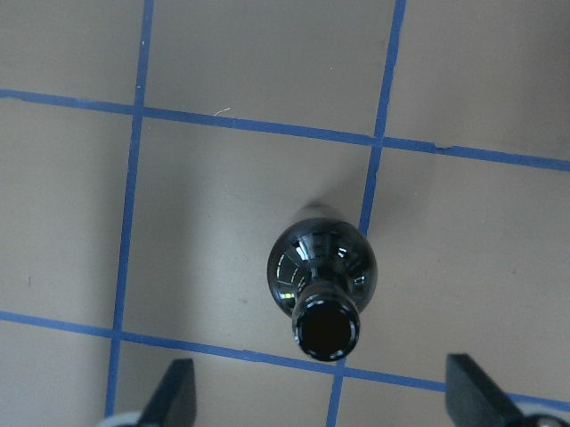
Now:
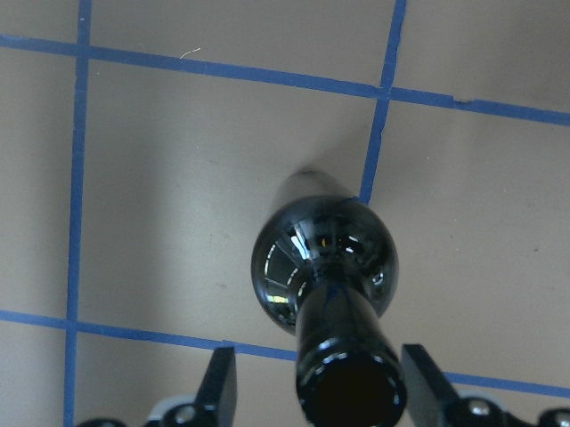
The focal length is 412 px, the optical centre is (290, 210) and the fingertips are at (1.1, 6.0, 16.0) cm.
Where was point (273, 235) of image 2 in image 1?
[283, 247]
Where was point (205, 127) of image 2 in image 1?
[232, 169]
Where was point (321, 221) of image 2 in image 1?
[319, 235]
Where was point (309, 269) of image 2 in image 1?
[306, 267]
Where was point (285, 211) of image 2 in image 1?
[292, 229]
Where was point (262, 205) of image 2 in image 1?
[278, 233]
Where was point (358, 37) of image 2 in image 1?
[355, 98]
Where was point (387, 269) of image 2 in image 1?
[368, 274]
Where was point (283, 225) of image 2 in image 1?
[290, 239]
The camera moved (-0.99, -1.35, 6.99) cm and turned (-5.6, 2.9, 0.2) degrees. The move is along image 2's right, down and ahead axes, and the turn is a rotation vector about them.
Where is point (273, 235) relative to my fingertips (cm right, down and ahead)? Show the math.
In image 1: (283, 247)
Lens distortion: small
With the camera's turn undone = (283, 247) rotated by (5.6, -2.9, -0.2) degrees = (262, 207)
Disparity in y = 207 - 235 = -28 px
Pixels from centre = 207 - 210 = -3 px
Depth = (focal length × move down - pixels from centre × move ahead) / disparity = (412 × (-1.35) - (-3) × 6.99) / (-28) = (-556.2 - (-20.97)) / (-28) = -535.23 / (-28) = 19.1 cm
Right of the camera = (x - centre x) × depth / focal length = (273 - 290) × 19.1 / 412 = -0.8 cm
Down from the camera = (y - centre y) × depth / focal length = (235 - 210) × 19.1 / 412 = 1.2 cm
From the fingertips = (right, down, depth) - fingertips = (-0.8, 1.2, 19.1) - (1.1, 6.0, 16.0) = (-1.9, -4.8, 3.1) cm
Would the fingertips close on that exact spot? no
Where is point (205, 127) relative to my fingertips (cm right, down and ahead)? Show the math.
In image 1: (232, 169)
Lens distortion: small
With the camera's turn undone = (232, 169) rotated by (5.6, -2.9, -0.2) degrees = (209, 128)
Disparity in x = 209 - 205 = 4 px, too small to triangulate
Estimated depth ≈ 33.4 cm
Right of the camera = (x - centre x) × depth / focal length = (205 - 290) × 33.4 / 412 = -6.9 cm
Down from the camera = (y - centre y) × depth / focal length = (127 - 210) × 33.4 / 412 = -6.7 cm
From the fingertips = (right, down, depth) - fingertips = (-6.9, -6.7, 33.4) - (1.1, 6.0, 16.0) = (-8.0, -12.7, 17.4) cm
Would the fingertips close on that exact spot? no
